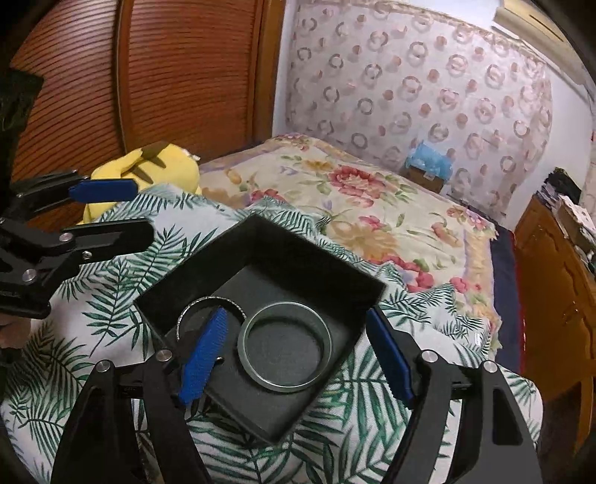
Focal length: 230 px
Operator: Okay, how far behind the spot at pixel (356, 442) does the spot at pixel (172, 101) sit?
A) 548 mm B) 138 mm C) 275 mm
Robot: A) 548 mm
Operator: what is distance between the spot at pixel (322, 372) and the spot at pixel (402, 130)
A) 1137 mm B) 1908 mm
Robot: B) 1908 mm
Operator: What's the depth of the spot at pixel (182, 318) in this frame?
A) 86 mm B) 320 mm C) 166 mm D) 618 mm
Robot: C) 166 mm
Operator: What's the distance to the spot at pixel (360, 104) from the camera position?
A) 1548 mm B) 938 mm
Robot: A) 1548 mm
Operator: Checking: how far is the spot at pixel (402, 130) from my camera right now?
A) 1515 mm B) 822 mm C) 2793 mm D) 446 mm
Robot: A) 1515 mm
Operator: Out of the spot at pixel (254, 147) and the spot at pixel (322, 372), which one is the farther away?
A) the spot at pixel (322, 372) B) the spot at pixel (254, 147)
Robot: B) the spot at pixel (254, 147)
